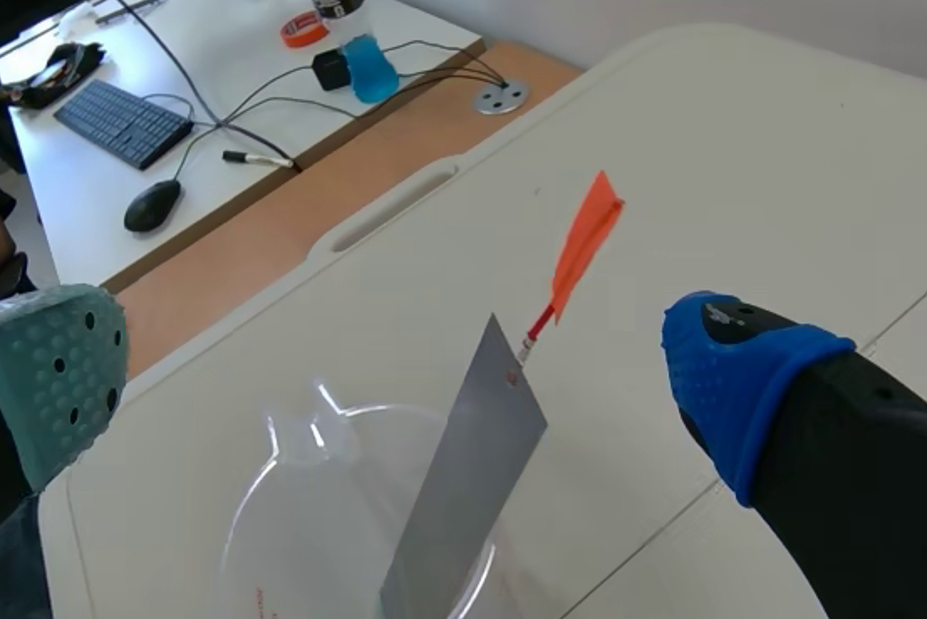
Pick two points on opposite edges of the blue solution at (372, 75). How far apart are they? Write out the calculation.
True span ≈ 9.1 cm
Edge pixels: (354, 39), (384, 99)
Span in pixels = √((384 − 354)² + (99 − 39)²) = 67 px
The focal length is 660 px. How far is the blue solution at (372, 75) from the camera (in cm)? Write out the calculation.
Distance from the camera = focal length × true span ÷ span in pixels = 660 × 9.1 ÷ 67 = 89.6 cm
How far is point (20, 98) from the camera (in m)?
1.310
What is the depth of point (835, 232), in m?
0.331
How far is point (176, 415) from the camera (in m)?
0.379
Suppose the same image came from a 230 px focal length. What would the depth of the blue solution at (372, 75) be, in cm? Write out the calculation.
Distance from the camera = focal length × true span ÷ span in pixels = 230 × 9.1 ÷ 67 = 31.2 cm
